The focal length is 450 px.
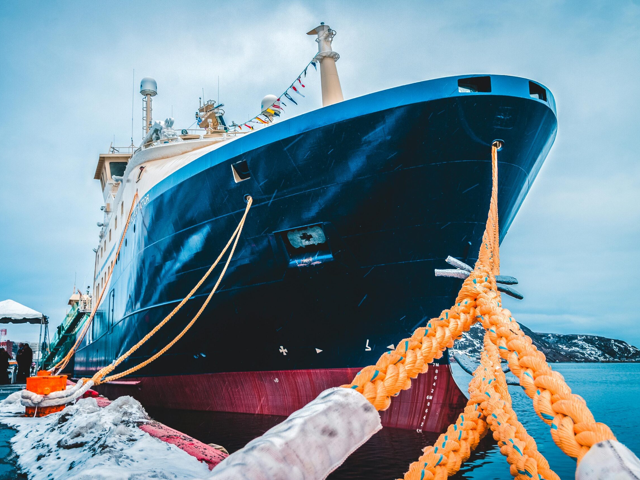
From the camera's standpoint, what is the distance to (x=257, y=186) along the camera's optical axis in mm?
7642

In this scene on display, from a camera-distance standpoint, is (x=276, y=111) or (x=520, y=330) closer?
(x=520, y=330)

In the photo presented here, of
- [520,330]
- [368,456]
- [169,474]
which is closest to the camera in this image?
[520,330]

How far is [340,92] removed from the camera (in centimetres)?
942

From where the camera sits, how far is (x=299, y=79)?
10963 millimetres

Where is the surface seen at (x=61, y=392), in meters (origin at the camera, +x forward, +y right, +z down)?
(7.66, -4.35, 2.56)

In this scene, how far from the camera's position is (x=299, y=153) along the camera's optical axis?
723 cm

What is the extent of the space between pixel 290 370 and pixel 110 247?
10082mm

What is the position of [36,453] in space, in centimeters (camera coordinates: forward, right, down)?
(468, -291, 220)

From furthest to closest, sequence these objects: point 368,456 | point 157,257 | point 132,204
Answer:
point 132,204, point 157,257, point 368,456

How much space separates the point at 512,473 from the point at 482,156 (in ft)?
16.4

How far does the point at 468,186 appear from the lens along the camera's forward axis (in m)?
6.92

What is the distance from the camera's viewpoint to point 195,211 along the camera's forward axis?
852cm

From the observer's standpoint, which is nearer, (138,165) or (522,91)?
(522,91)

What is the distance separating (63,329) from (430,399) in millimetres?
24143

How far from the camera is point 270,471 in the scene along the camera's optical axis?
1.42 m

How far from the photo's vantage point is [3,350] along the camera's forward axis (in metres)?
24.3

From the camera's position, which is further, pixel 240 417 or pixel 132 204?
pixel 132 204

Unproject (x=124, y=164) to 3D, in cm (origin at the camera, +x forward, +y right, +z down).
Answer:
(2037, -877, -340)

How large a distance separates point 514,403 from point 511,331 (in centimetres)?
1824

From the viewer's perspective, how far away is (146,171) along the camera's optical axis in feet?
38.4

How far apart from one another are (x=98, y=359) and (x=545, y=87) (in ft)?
47.5

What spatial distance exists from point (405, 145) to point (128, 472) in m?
5.24
